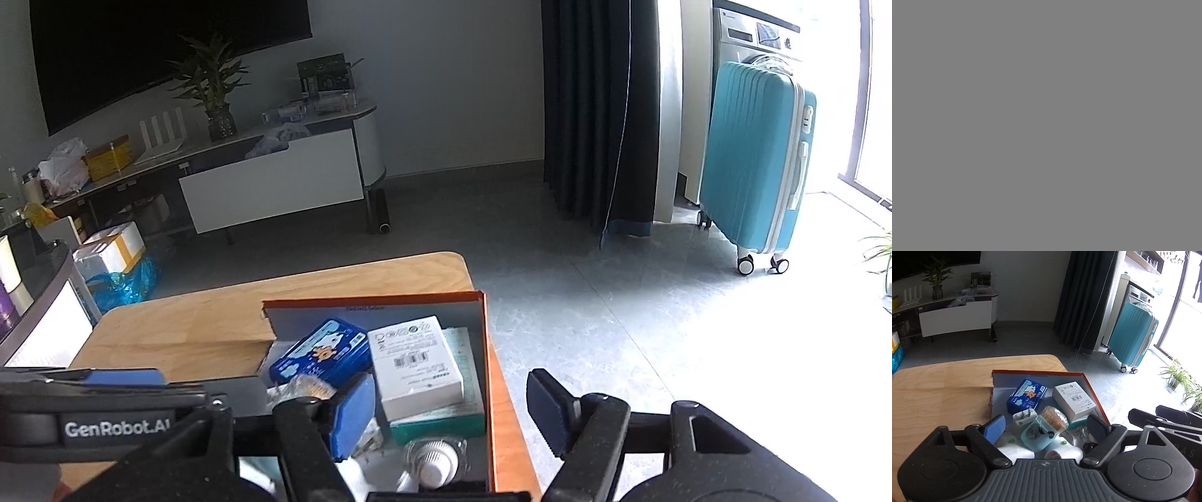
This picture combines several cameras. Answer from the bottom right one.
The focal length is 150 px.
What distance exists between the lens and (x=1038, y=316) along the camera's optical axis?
162.6 cm

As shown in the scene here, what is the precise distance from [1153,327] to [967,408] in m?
1.37

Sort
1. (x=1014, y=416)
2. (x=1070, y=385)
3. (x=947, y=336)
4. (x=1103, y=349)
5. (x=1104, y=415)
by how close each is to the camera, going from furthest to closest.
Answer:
(x=1103, y=349) → (x=947, y=336) → (x=1070, y=385) → (x=1104, y=415) → (x=1014, y=416)

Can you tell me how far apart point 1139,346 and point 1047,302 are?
1.05m

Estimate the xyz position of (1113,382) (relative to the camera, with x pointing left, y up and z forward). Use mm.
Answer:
(-538, -45, 1141)

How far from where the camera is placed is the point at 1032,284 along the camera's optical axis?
4.394ft

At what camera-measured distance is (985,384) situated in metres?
0.35

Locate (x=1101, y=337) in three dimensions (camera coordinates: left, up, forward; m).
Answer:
(-0.534, 0.382, 1.391)

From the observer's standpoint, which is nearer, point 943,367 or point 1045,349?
point 943,367

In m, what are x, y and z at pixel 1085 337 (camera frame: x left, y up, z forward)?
(-0.334, 0.335, 1.257)

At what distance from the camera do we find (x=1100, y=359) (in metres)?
1.39

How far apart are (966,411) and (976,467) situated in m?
0.27

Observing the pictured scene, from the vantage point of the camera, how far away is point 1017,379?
350 mm

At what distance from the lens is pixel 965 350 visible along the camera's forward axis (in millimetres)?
1118

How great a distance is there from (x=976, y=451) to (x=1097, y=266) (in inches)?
52.48

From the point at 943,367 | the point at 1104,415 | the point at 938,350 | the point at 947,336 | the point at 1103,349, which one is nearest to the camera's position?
the point at 1104,415

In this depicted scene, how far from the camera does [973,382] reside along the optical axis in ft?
1.16

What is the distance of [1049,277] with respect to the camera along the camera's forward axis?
4.335 ft

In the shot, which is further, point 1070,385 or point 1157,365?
point 1157,365

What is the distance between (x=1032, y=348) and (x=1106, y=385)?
27.48 inches

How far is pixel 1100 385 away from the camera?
3.527 ft

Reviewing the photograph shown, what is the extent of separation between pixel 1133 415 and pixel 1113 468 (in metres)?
0.12
